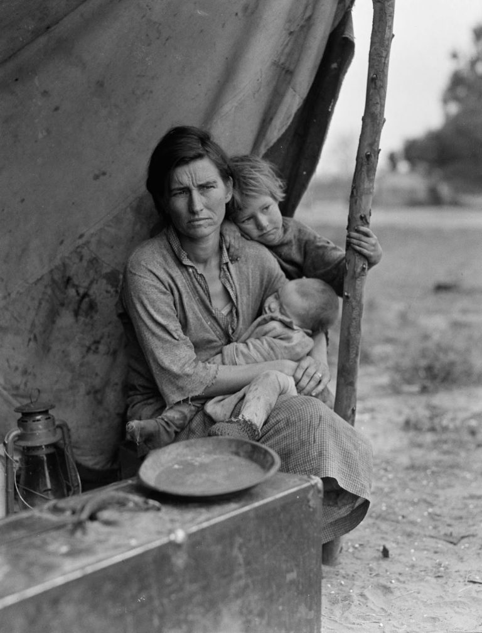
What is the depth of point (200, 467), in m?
1.878
